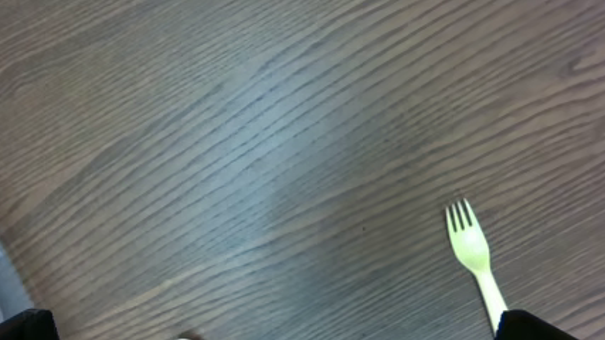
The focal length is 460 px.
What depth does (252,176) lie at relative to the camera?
0.369 metres

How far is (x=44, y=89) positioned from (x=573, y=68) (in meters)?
0.423

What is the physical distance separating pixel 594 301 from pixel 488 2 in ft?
0.802

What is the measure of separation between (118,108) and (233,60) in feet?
0.338

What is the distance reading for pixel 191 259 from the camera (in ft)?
1.215

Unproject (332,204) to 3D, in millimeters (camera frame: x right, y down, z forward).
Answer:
(23, 28, 369)

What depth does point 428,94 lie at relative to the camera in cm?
36.6

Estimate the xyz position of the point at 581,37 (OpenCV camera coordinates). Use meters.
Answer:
(0.212, -0.101, 0.364)

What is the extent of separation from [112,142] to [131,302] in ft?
0.439

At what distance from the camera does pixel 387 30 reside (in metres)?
0.366

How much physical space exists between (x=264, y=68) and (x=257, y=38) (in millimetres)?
25

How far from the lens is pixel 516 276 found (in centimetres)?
36.8

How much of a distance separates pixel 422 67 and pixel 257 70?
5.12 inches

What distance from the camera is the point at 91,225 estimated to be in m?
0.371

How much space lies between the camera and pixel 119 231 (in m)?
0.370

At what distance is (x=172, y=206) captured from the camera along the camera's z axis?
0.370 m

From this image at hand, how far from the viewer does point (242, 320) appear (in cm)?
37.1

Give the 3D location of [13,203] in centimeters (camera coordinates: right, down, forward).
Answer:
(-24.5, 2.8, 37.1)
